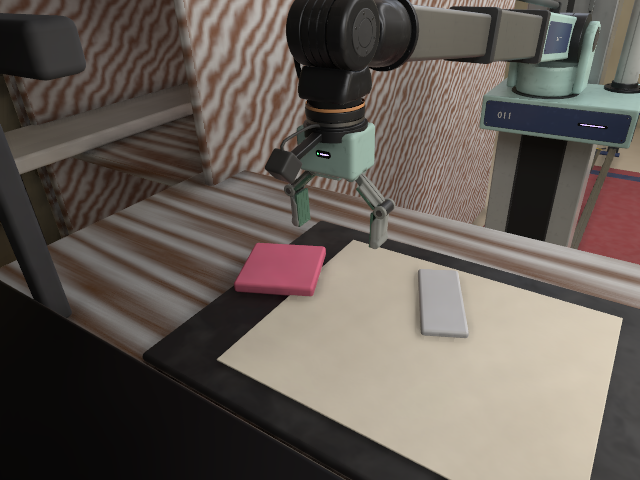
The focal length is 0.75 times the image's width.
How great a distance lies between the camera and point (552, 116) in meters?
1.184

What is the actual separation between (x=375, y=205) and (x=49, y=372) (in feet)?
1.144

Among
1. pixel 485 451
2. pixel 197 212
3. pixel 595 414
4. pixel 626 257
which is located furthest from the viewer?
pixel 626 257

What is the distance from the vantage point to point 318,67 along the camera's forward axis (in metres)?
0.484

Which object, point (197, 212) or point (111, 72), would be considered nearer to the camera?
point (197, 212)

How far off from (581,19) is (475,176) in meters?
1.392

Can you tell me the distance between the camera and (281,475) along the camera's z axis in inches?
12.92

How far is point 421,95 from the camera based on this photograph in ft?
5.378

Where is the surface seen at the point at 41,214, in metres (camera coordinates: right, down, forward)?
(-0.836, -0.077, 1.458)

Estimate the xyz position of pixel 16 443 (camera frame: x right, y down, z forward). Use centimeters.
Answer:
(-22.4, 15.0, 35.9)

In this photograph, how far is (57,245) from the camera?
74.8cm

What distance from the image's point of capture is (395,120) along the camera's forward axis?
1.518 m

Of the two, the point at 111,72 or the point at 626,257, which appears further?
the point at 626,257

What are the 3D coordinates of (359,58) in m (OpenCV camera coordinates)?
(0.038, -0.173, 0.463)

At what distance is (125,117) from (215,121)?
0.464 metres

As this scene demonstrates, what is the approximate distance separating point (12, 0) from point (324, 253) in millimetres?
984

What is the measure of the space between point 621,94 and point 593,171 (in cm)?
225.2

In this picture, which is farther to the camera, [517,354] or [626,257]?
[626,257]

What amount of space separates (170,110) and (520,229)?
3.770ft

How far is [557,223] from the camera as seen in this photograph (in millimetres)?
1532

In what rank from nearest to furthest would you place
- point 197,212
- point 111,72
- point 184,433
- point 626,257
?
point 184,433
point 197,212
point 111,72
point 626,257

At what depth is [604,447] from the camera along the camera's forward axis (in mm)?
399

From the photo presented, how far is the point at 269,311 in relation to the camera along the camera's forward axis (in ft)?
1.867
